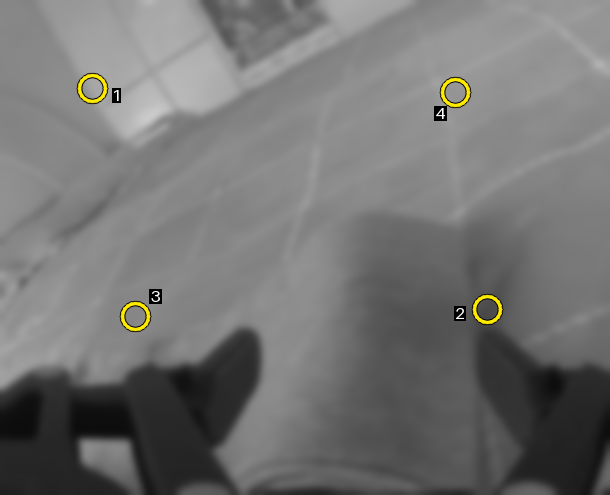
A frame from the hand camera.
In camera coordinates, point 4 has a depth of 0.524 m.
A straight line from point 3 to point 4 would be 0.382 m long.
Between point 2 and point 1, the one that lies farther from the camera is point 1.
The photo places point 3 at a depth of 0.513 m.
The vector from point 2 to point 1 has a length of 2.184 m.
